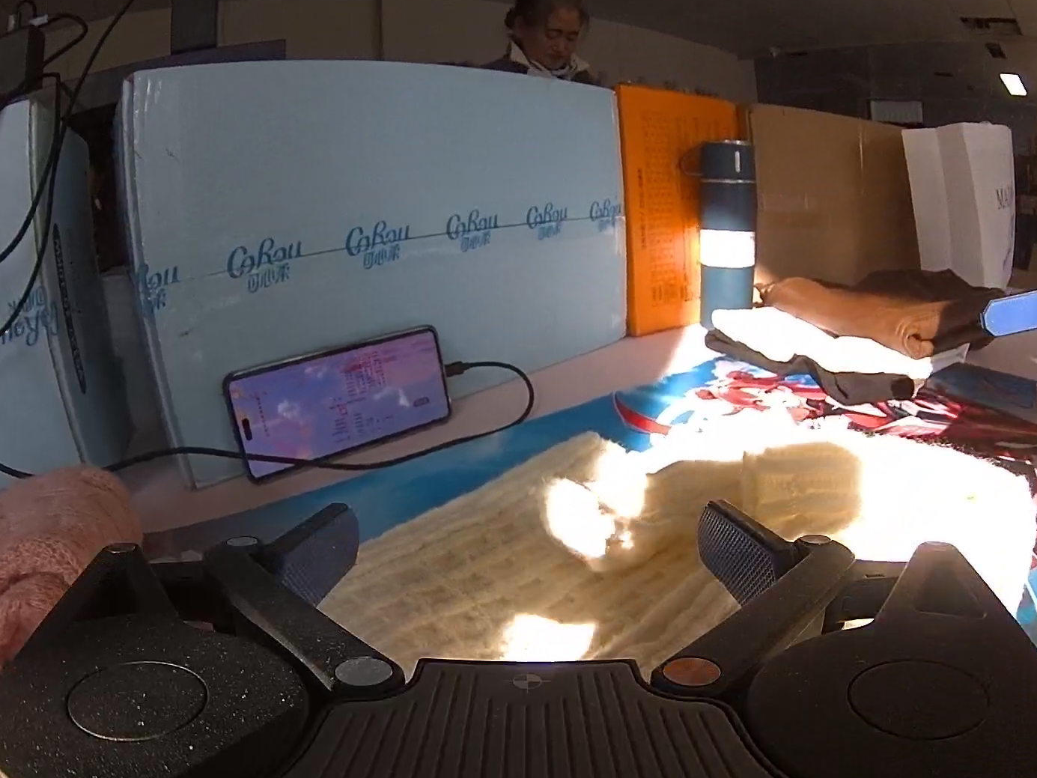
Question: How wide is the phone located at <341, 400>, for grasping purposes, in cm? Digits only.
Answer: 7.0

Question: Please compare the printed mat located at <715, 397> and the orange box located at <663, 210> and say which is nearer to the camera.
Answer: printed mat

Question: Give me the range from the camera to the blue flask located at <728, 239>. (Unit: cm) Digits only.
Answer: 57.5

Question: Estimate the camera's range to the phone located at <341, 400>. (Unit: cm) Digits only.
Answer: 35.6

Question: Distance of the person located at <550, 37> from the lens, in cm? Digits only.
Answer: 116.8

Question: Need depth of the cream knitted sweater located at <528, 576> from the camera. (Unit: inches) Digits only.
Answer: 7.9

